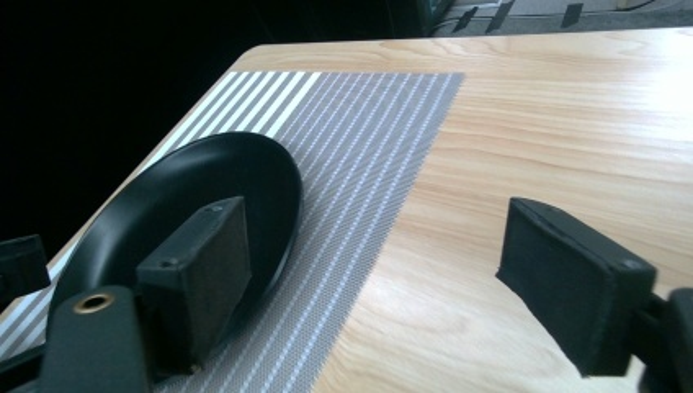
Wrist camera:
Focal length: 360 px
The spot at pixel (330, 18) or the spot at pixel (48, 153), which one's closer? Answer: spot at pixel (48, 153)
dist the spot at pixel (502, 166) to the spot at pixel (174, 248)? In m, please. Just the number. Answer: 0.209
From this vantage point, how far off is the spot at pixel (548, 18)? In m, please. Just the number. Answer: 1.279
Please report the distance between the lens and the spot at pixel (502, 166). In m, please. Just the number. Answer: 0.228
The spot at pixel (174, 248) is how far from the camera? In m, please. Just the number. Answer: 0.070
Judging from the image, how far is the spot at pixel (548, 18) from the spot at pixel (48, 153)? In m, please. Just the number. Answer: 1.560
